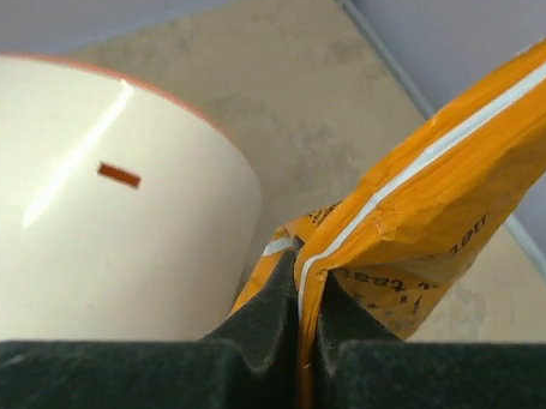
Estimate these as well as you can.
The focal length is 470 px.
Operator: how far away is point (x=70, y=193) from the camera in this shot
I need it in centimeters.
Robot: 25.0cm, roughly.
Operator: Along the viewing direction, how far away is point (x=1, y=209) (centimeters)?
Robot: Its depth is about 24.2cm.
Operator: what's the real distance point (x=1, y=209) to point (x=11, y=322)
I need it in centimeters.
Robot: It comes to 5.7cm.
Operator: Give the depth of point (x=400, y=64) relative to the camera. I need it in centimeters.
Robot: Approximately 65.6cm.
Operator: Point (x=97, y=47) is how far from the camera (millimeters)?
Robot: Estimated at 635mm.
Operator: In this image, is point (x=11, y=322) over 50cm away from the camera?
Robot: no
